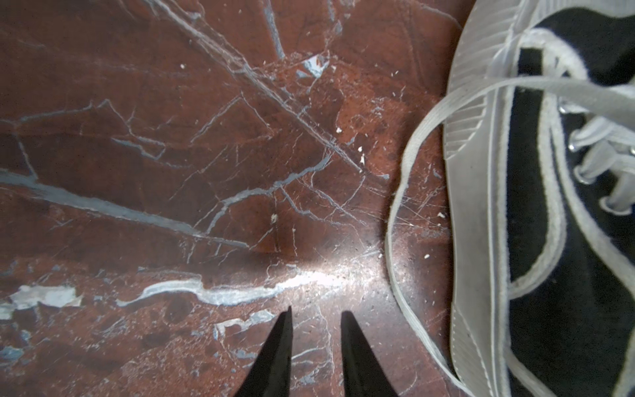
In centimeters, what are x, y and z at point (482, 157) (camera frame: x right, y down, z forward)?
(7.8, -1.7, 10.5)

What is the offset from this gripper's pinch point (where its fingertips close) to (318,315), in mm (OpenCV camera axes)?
(2, 18, 45)

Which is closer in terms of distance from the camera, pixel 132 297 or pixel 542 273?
pixel 542 273

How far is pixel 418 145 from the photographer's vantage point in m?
0.124

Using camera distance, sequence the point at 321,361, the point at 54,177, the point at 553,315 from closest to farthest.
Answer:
the point at 553,315 → the point at 54,177 → the point at 321,361

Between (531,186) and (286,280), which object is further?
(286,280)

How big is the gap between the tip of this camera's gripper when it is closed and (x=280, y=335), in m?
0.021

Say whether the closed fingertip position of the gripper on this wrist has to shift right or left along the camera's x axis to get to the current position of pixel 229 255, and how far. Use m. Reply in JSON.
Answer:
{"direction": "left", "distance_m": 0.049}

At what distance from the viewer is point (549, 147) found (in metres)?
0.091

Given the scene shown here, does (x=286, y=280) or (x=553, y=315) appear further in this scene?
(x=286, y=280)

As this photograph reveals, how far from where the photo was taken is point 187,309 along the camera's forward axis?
0.424ft

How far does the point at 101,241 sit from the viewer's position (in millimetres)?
118

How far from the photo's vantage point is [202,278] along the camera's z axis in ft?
0.418

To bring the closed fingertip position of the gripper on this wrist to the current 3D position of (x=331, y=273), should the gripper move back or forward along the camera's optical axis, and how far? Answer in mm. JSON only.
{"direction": "forward", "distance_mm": 42}

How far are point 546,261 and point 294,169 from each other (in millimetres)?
118

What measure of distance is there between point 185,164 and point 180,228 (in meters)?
0.033

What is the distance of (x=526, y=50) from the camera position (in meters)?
0.091

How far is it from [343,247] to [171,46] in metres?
0.132

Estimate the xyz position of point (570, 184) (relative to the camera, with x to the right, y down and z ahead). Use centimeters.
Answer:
(10.5, -0.5, 9.2)

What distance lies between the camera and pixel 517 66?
93 millimetres

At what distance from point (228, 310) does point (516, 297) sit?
148mm

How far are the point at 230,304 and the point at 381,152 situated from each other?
121mm

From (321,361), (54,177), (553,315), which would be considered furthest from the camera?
(321,361)

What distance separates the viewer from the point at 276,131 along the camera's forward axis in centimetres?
12.0

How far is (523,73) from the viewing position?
92 mm

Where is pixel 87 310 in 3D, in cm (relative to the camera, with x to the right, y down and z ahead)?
(-12.7, 5.8, 12.3)

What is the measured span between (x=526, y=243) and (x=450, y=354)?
104mm
